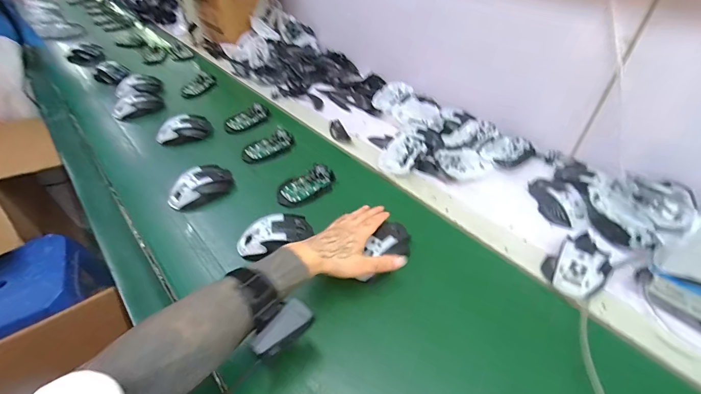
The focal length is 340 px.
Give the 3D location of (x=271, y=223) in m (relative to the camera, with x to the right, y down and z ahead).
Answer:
(-0.124, 0.041, 0.533)

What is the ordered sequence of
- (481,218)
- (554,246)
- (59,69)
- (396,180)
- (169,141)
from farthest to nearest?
(59,69), (169,141), (396,180), (481,218), (554,246)

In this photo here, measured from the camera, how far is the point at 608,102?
1.896 feet

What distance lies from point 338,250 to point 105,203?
0.459 metres

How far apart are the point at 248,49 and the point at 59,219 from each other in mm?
866

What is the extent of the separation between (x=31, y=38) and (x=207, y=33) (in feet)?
1.814

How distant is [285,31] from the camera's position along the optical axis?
104.0 cm

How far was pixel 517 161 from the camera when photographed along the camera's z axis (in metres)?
0.660

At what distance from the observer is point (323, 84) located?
0.944m

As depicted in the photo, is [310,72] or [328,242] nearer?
[328,242]

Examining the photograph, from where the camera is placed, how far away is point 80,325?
2.084 feet

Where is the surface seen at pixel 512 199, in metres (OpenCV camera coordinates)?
(0.292, 0.005, 0.615)

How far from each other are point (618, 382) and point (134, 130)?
1.119 metres

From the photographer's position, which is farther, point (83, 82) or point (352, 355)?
point (83, 82)

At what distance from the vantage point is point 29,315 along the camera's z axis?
81.9 cm

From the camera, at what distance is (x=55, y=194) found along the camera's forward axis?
3.831ft

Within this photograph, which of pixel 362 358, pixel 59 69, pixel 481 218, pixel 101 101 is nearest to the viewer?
pixel 362 358

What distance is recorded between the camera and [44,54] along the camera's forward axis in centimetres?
111.9

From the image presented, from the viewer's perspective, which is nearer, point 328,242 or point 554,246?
point 328,242

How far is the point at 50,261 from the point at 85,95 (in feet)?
1.485

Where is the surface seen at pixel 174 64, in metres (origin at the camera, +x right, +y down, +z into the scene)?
(-0.566, -0.427, 1.095)

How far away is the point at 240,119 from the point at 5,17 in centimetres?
89.6

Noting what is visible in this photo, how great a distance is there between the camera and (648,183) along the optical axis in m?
0.565
